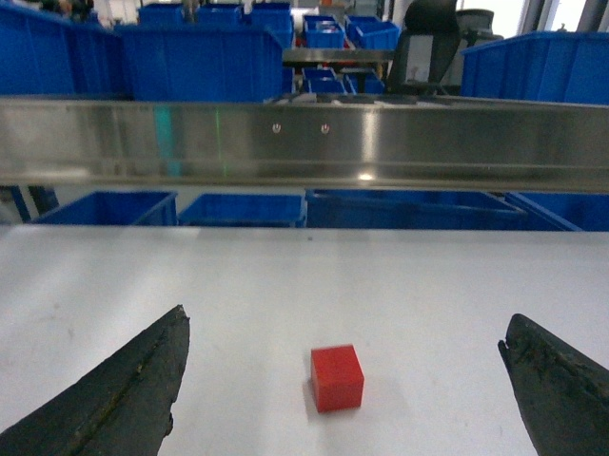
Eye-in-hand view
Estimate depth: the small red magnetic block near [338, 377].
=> It's roughly 28.5 cm from the lens.
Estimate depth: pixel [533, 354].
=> It's roughly 8.6 cm from the lens.
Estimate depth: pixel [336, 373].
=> It's roughly 28.8 cm from the lens.
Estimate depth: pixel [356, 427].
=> It's roughly 28.9 cm from the lens.
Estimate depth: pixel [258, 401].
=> It's roughly 30.8 cm from the lens.
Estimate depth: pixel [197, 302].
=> It's roughly 41.2 cm from the lens.
